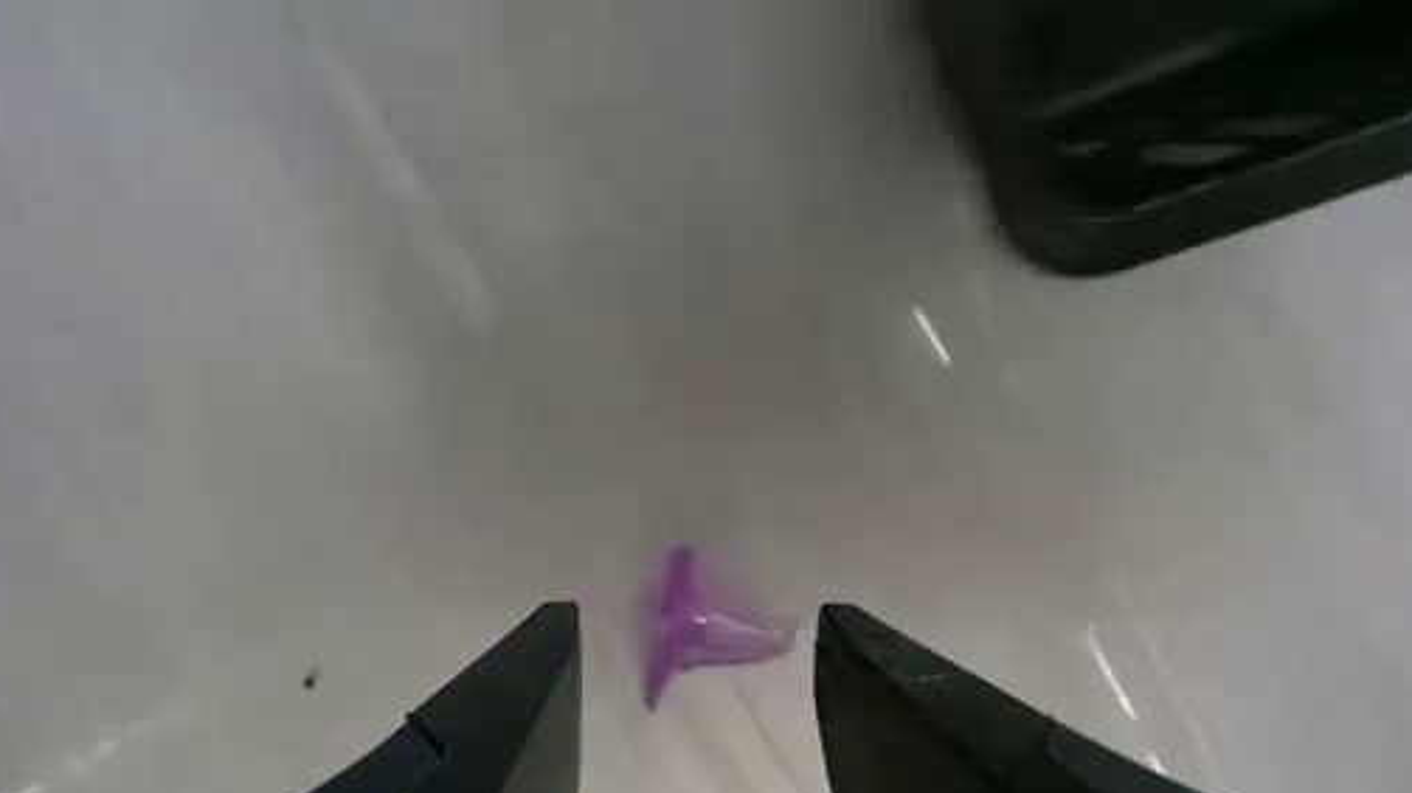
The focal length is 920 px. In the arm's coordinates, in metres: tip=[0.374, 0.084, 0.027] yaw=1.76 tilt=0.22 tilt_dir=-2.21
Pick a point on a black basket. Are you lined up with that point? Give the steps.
Black basket: pixel (1174, 85)
Going straight down, the gripper lands at: (731, 589)
Offset right in the image ≈ 0.054 m
Offset up in the image ≈ 0.068 m
Image right, in the arm's axes = (cos(yaw), sin(yaw)) = (cos(1.76), sin(1.76)) = (-0.188, 0.982)
Image up, in the arm's axes = (-sin(yaw), cos(yaw)) = (-0.982, -0.188)
Move = offset right * image right + offset up * image up = 0.054 * (-0.188, 0.982) + 0.068 * (-0.982, -0.188) = (-0.077, 0.040) m
Target = tip + move = (0.374, 0.084) + (-0.077, 0.040) = (0.297, 0.124) m
Length of the move = sqrt((-0.077)^2 + 0.040^2) = 0.087 m
Lined up (within 0.02 m)? 0.087 >= 0.02, so no
